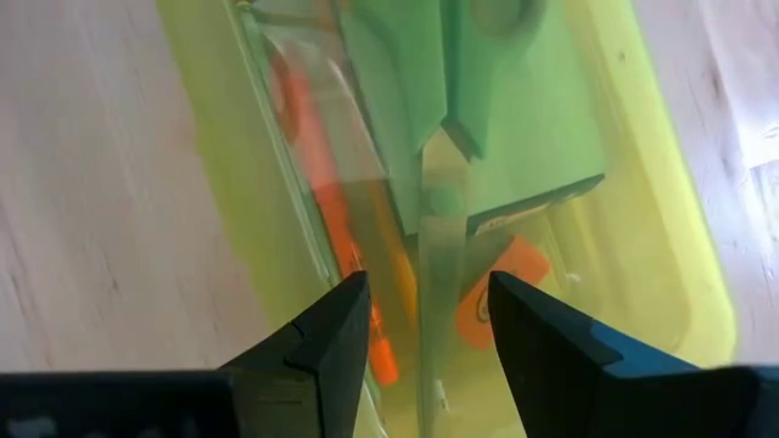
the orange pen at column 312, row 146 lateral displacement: left: 4.5 cm
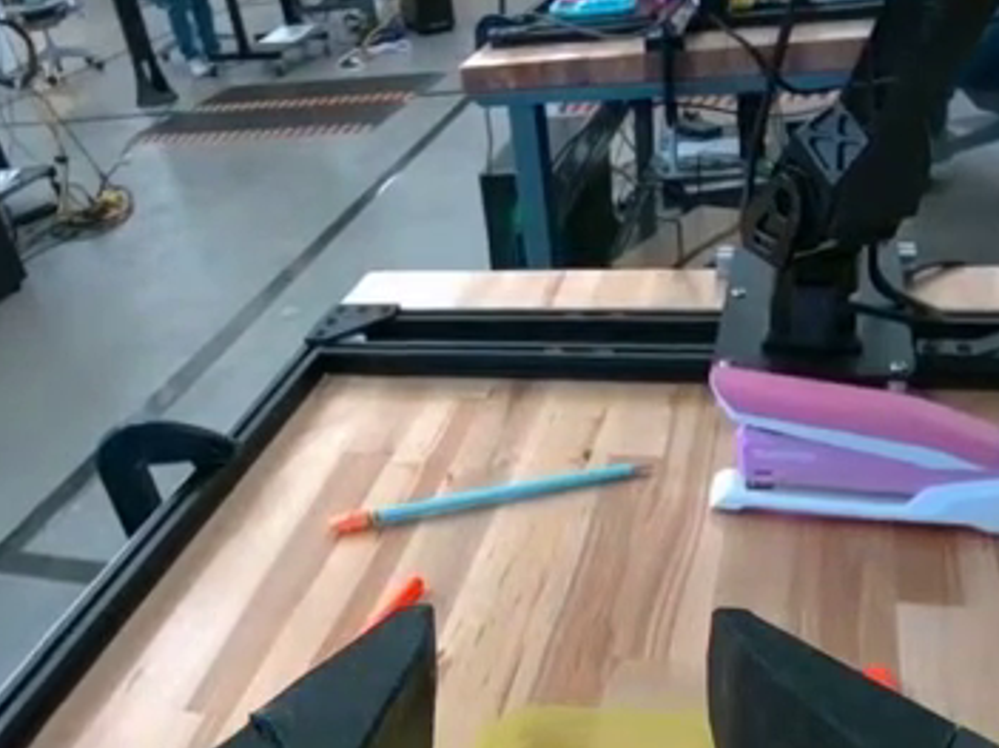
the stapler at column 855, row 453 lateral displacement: right: 17.0 cm
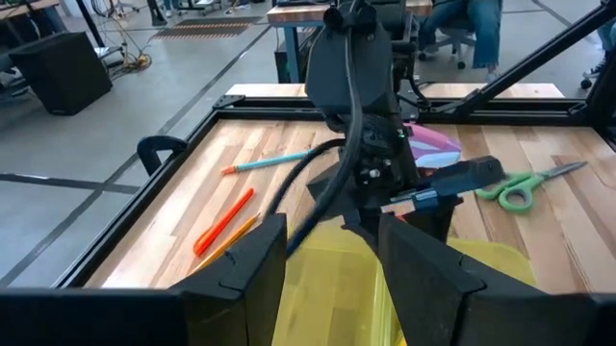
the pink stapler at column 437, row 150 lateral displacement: right: 18.2 cm
